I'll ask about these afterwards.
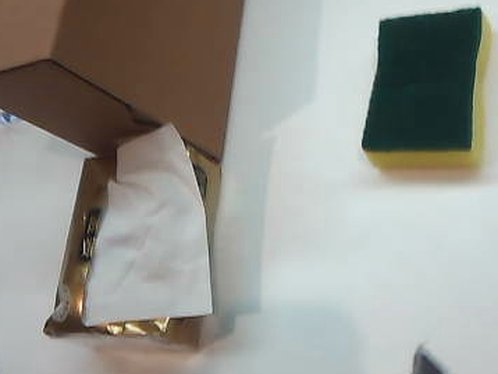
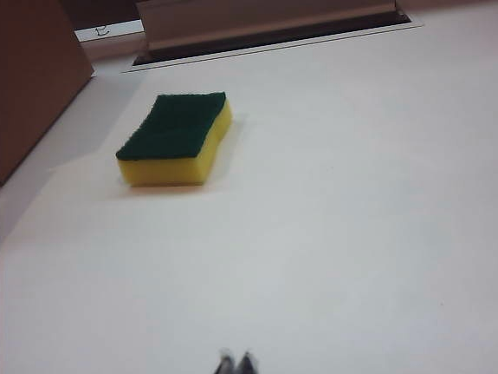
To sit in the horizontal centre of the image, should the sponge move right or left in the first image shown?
Left.
